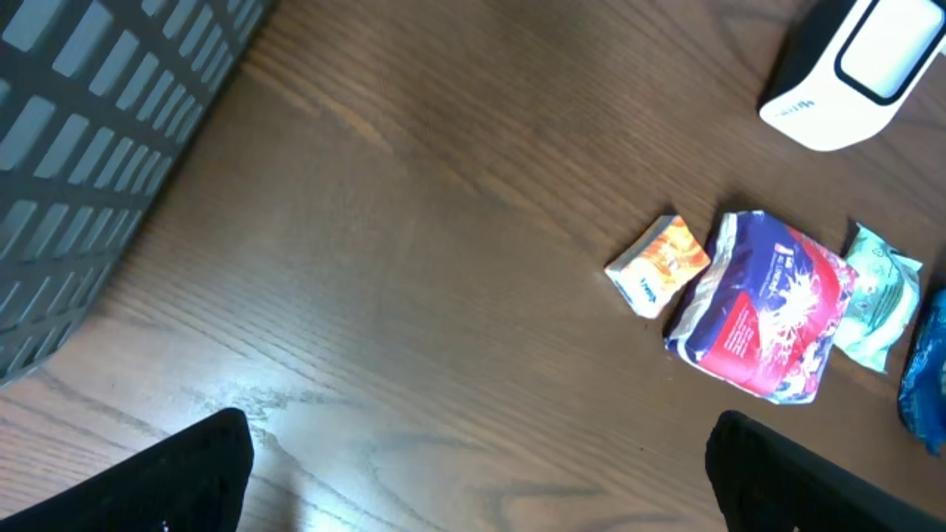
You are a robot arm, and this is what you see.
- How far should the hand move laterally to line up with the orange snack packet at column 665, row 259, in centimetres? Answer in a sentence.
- The left/right gap between the gripper fingers and the orange snack packet at column 665, row 259 measures 15.2 cm to the right.
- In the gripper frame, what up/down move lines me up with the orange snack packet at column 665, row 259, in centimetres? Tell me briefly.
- Go 9.1 cm down.
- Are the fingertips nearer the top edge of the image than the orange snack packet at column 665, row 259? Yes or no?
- No.
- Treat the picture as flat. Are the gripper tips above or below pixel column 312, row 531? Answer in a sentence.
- In the picture, the gripper tips are above pixel column 312, row 531.
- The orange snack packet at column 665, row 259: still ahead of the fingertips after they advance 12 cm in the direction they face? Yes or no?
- yes
